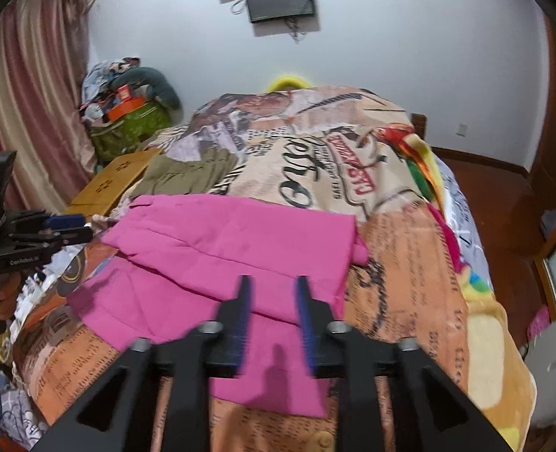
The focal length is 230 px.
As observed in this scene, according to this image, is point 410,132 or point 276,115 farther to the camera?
point 276,115

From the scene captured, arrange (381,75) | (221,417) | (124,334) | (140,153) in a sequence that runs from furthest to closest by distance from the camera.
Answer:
(381,75), (140,153), (124,334), (221,417)

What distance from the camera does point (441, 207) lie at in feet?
1.05

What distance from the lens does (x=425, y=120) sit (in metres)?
0.73

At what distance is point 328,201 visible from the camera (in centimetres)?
36.8

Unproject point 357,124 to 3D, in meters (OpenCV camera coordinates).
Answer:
(0.206, -0.262, 0.533)

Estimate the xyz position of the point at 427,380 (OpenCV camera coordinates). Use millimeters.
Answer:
(47, 48, 48)

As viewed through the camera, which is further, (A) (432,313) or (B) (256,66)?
(B) (256,66)

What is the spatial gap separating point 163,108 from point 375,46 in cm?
159.6

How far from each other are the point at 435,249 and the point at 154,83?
5.995 ft

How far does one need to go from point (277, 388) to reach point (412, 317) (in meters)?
0.16

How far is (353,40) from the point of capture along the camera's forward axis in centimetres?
100.1

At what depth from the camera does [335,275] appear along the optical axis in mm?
240

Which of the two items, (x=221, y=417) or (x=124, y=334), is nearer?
(x=221, y=417)

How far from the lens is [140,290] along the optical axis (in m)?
0.20

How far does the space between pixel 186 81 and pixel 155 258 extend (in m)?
1.69

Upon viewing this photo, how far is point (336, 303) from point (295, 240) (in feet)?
0.29

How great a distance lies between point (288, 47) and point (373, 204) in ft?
4.39

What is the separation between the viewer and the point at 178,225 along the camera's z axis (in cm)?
26.9

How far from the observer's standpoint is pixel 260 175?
1.280ft

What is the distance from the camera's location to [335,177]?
15.34 inches

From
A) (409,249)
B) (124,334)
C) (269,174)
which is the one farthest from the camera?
(269,174)

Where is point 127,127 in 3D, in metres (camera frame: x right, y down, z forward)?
(-1.029, -0.685, 1.231)
